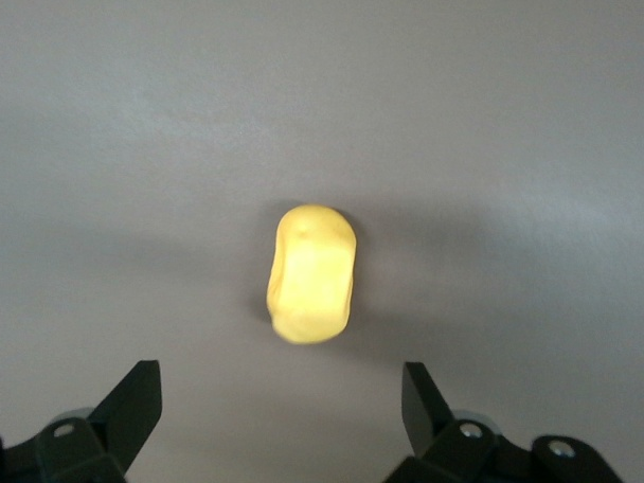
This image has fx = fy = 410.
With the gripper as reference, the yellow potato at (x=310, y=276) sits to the right.
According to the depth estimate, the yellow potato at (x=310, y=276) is nine inches from the camera.
